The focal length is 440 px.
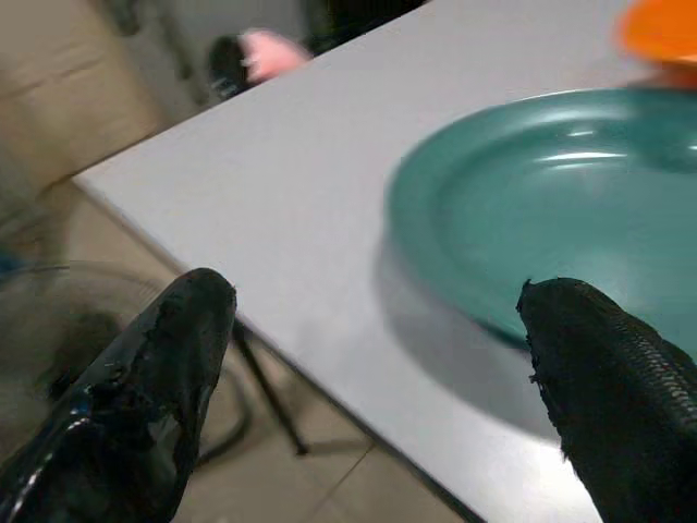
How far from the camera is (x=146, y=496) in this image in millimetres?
62

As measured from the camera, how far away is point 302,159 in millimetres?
373

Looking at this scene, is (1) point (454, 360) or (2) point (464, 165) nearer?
(1) point (454, 360)

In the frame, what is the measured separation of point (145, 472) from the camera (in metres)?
0.062

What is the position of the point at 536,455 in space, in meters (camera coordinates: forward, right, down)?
(0.155, 0.066, 0.071)

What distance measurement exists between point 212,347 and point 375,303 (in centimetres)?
14.7

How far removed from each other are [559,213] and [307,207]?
162 millimetres

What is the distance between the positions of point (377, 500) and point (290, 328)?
704 mm

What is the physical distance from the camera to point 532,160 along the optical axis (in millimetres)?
266

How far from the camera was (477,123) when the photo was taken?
27.9 centimetres

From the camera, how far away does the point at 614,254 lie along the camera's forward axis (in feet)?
0.665

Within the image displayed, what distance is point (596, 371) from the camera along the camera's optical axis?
0.238 feet

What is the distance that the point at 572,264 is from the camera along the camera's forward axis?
8.06 inches

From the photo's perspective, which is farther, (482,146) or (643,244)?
(482,146)

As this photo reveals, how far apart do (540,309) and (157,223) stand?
0.327 metres

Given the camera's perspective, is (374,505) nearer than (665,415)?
No

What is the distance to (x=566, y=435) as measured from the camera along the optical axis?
0.083 meters

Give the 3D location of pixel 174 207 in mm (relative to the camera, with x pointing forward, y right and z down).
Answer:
(367, -146, -40)

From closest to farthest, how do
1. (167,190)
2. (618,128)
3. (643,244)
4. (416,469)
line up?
1. (416,469)
2. (643,244)
3. (618,128)
4. (167,190)

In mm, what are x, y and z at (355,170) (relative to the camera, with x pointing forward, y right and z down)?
(334, 4, -65)

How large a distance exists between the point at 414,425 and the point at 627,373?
0.122m

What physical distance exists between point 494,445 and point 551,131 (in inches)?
7.57

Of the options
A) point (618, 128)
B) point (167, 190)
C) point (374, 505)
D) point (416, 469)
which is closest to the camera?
point (416, 469)
